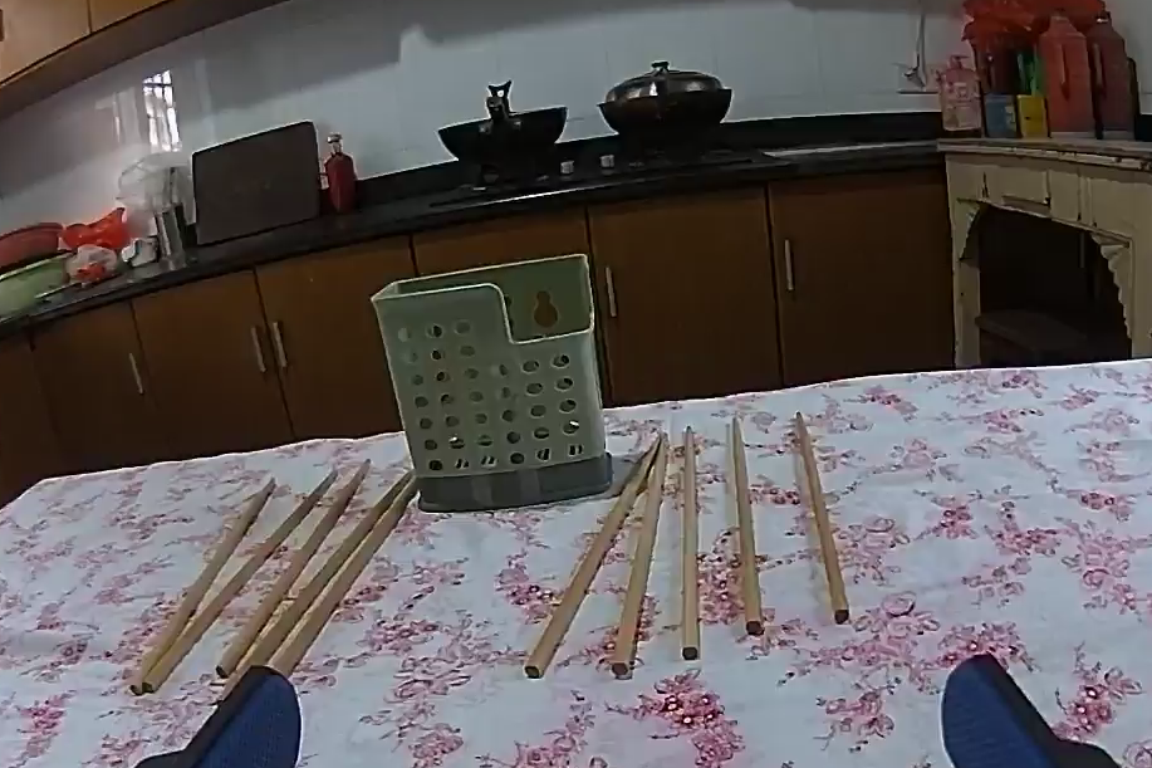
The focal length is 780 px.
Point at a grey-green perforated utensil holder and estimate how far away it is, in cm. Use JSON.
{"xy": [488, 352], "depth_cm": 44.8}
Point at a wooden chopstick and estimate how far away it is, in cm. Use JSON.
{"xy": [244, 517], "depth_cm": 50.7}
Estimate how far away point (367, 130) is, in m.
1.976
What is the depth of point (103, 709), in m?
0.310
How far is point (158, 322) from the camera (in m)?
1.592
